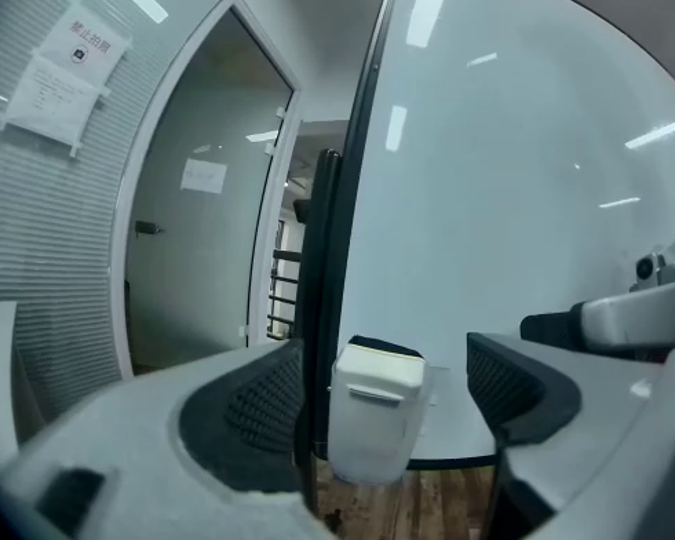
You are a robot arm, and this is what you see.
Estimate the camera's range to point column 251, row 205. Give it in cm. 146.6 centimetres
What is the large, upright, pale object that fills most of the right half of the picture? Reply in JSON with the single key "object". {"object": "whiteboard"}
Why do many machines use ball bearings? They reduce friction between moving parts so that shafts and wheels can turn smoothly.
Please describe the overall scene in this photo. A gripper with two dark, textured finger pads reaches into an indoor space, with a small white and translucent container between its fingers. Behind it are a big glossy board reflecting the ceiling lights and, to the left, a frosted glass door in a white frame. Paper notices are taped to the ribbed wall and the door.
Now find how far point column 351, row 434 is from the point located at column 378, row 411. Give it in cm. 3.2 centimetres
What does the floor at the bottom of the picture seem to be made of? Wood or wood-look planks
